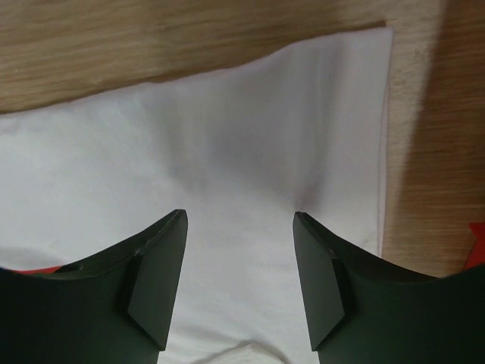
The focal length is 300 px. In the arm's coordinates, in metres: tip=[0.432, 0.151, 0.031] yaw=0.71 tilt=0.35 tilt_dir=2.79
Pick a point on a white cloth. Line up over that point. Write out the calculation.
White cloth: at (250, 144)
Where the gripper would land: (244, 197)
Offset right in the picture ≈ 0.003 m
Offset up in the picture ≈ 0.033 m
Picture right, in the arm's axes = (cos(yaw), sin(yaw)) = (cos(0.71), sin(0.71)) = (0.758, 0.652)
Picture up, in the arm's axes = (-sin(yaw), cos(yaw)) = (-0.652, 0.758)
Move = offset right × picture right + offset up × picture up = 0.003 × (0.758, 0.652) + 0.033 × (-0.652, 0.758) = (-0.019, 0.027) m
Goal = tip + move = (0.432, 0.151) + (-0.019, 0.027) = (0.413, 0.178) m
Length of the move = √((-0.019)² + 0.027²) = 0.033 m
Already lined up (within 0.02 m)? 0.033 ≥ 0.02, so no
